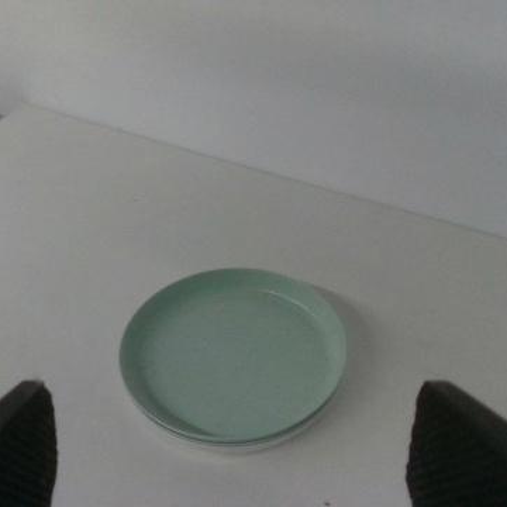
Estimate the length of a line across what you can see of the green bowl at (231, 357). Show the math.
Actual size: about 18.7 cm
Opposite edges: (120, 356), (347, 356)
Size in the image = 347 - 120 = 227 px
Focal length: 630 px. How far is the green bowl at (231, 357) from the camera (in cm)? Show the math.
Distance from the camera = focal length * actual size / size in the image = 630 * 18.7 / 227 = 51.9 cm
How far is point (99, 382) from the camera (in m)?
0.540
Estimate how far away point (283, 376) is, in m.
0.520
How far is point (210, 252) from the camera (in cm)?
64.8
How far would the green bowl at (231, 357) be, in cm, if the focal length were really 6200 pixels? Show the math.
Distance from the camera = focal length * actual size / size in the image = 6200 * 18.7 / 227 = 510.7 cm
